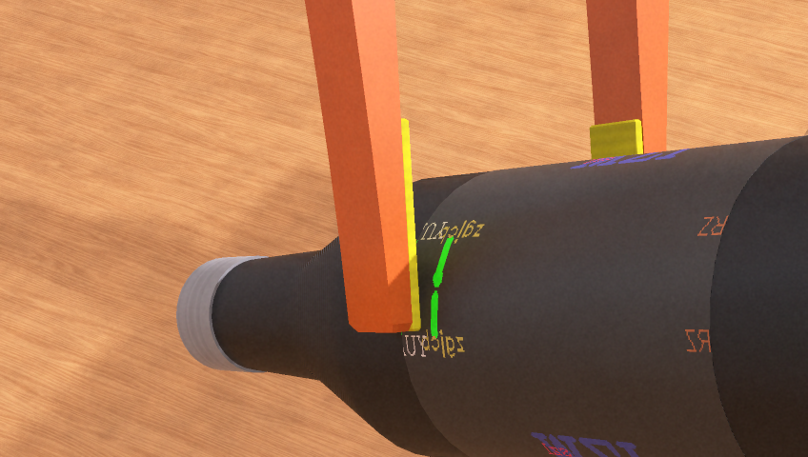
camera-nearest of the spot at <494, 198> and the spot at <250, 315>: The spot at <494, 198>
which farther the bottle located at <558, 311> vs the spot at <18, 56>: The spot at <18, 56>
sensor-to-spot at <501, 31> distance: 1.929 metres
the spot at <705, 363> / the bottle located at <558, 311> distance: 0.032 metres
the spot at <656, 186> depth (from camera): 0.232 metres
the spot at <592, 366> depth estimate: 0.231 metres
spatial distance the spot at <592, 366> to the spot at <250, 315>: 0.130 metres
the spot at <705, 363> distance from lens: 0.212 metres
